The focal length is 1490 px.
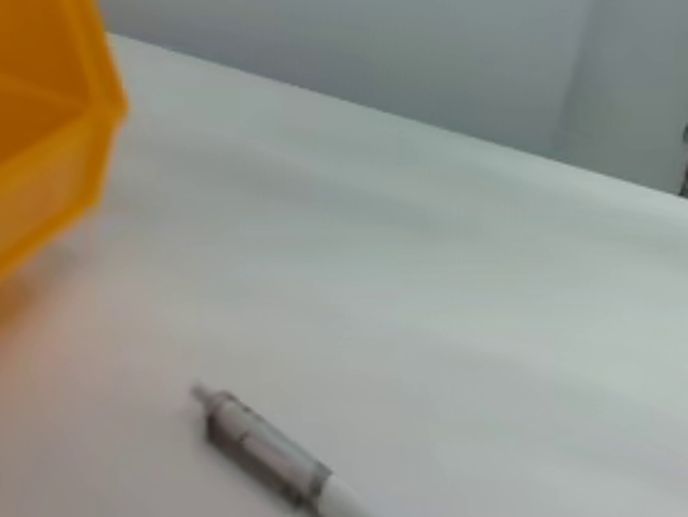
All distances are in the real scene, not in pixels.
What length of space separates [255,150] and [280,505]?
312 mm

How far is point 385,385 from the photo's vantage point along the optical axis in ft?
1.665

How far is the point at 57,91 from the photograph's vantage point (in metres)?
0.516

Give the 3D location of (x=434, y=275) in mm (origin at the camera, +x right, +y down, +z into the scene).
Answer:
(37, 7, 612)

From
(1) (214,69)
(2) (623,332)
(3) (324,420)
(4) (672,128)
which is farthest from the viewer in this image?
(4) (672,128)

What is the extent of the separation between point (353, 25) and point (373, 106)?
0.050m

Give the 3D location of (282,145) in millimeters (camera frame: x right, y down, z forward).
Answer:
(-30, -55, 725)

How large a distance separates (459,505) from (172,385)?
98 millimetres

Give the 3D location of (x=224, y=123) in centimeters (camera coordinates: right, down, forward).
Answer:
(-5.9, -6.7, 73.6)

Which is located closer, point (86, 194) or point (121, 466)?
point (121, 466)

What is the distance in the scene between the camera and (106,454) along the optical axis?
42.6 centimetres

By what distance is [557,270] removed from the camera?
651 mm

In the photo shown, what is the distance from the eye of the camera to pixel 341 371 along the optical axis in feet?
1.671

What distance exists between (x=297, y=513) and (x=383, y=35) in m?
0.501

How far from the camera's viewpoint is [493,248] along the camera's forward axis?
66.0 centimetres

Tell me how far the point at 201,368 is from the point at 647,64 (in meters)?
2.319

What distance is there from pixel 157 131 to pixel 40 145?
23.8 cm

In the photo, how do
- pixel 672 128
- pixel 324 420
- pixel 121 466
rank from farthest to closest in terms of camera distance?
pixel 672 128
pixel 324 420
pixel 121 466

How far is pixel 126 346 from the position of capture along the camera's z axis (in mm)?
490

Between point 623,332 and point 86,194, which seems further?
point 623,332

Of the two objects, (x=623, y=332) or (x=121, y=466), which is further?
(x=623, y=332)

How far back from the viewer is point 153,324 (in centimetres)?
51.0

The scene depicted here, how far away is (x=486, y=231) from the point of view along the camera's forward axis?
26.70 inches
